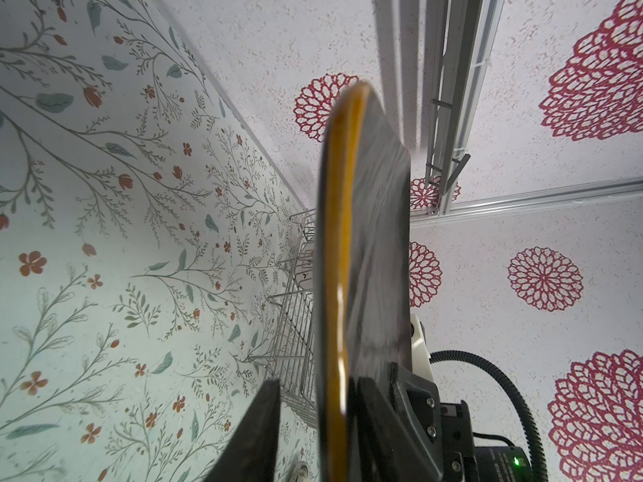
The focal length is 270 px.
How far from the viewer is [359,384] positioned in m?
0.087

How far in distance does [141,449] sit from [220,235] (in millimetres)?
247

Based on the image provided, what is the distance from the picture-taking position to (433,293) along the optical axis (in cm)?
83.9

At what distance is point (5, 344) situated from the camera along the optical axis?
0.178m

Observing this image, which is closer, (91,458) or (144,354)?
(91,458)

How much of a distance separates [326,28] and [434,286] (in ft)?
2.310

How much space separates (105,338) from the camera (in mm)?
238

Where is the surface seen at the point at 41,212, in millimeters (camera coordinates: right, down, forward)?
(-214, -20, 204)

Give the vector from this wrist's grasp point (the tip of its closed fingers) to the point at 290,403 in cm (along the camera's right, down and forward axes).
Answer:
(-6.0, 25.4, 44.6)

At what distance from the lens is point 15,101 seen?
195mm

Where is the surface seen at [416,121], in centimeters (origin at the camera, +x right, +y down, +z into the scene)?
(20.2, -24.1, 57.9)

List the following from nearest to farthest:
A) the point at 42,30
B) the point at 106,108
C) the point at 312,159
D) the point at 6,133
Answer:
the point at 6,133 < the point at 42,30 < the point at 106,108 < the point at 312,159

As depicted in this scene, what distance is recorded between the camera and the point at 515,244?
0.818 metres

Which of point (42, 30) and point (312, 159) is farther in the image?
point (312, 159)

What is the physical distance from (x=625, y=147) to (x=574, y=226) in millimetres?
224

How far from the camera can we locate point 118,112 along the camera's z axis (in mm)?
273

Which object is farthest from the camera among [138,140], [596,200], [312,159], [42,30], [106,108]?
[596,200]

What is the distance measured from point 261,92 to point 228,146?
13.5 centimetres

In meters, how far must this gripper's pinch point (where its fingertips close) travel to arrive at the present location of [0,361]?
0.225

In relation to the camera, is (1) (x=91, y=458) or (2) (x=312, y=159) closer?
(1) (x=91, y=458)

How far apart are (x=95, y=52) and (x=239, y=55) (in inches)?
9.45

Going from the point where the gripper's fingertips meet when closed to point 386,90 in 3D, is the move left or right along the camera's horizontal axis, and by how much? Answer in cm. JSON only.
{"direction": "right", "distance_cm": 12.5}

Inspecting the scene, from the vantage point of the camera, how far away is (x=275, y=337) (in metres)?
0.540

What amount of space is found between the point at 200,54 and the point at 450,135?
41.8cm

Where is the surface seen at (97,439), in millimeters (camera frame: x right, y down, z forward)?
(-186, 155, 223)

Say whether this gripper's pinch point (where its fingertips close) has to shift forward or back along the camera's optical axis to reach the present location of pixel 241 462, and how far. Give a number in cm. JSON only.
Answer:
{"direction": "back", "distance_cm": 3.5}

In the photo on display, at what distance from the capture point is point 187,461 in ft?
1.008
